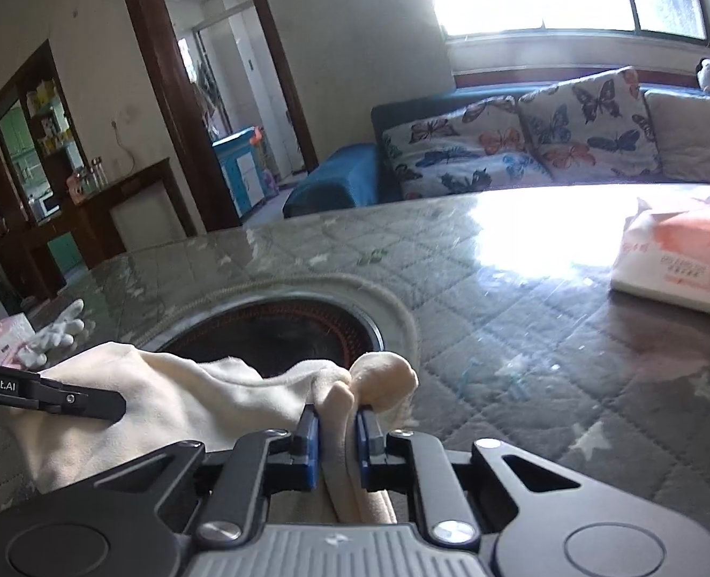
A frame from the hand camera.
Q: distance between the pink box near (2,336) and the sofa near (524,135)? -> Roughly 1.81 meters.
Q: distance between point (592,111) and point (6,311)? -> Roughly 5.01 meters.
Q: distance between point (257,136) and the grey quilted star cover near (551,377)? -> Roughly 3.68 meters.
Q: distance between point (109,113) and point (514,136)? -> Roughly 2.41 meters.
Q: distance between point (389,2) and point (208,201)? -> Roughly 1.63 meters.
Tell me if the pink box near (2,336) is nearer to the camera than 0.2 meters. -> no
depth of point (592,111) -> The depth is 1.36 meters.
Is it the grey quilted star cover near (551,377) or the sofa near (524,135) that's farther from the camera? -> The sofa is deeper.
